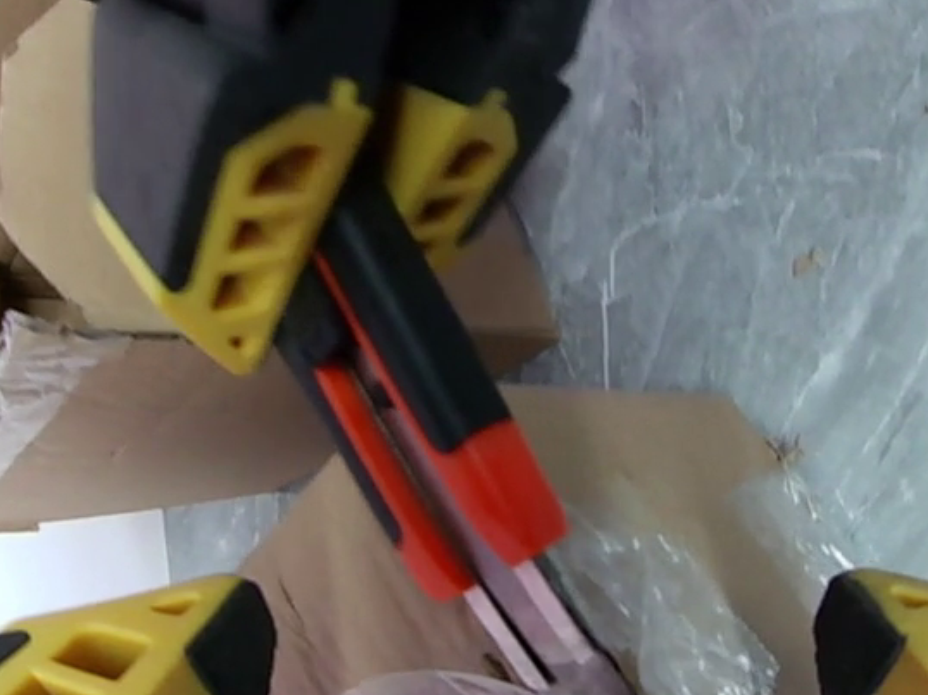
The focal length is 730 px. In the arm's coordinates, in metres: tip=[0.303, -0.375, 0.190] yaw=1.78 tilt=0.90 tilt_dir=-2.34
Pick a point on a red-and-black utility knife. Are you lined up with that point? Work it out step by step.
Red-and-black utility knife: at (447, 447)
Spot straight below the gripper: (604, 602)
Gap right in the picture ≈ -0.014 m
Gap up in the picture ≈ 0.024 m
Picture right, in the arm's axes = (cos(yaw), sin(yaw)) = (cos(1.78), sin(1.78)) = (-0.208, 0.978)
Picture up, in the arm's axes = (-sin(yaw), cos(yaw)) = (-0.978, -0.208)
Move = gap right × picture right + gap up × picture up = -0.014 × (-0.208, 0.978) + 0.024 × (-0.978, -0.208) = (-0.021, -0.019) m
Target = tip + move = (0.303, -0.375) + (-0.021, -0.019) = (0.282, -0.394) m
Distance to move = √((-0.021)² + (-0.019)²) = 0.028 m
Lined up (within 0.02 m)? 0.028 ≥ 0.02, so no
